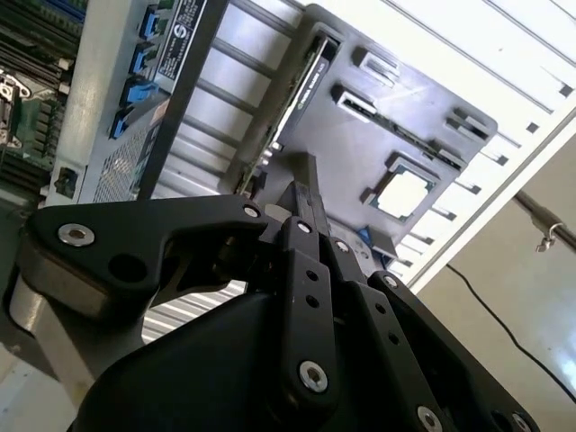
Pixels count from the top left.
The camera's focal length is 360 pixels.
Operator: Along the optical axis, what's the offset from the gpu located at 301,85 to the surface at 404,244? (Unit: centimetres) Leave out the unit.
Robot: 16.8
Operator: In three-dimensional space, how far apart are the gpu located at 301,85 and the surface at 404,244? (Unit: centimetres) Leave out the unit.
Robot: 24.9
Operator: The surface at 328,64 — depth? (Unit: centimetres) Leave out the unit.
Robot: 25.3
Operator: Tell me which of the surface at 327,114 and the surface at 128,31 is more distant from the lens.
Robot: surface at 327,114
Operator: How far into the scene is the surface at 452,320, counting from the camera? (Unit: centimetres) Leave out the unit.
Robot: 178.1
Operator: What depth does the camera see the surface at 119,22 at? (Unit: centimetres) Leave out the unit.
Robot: 15.8
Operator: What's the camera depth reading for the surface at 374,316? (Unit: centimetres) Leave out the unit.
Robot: 8.7
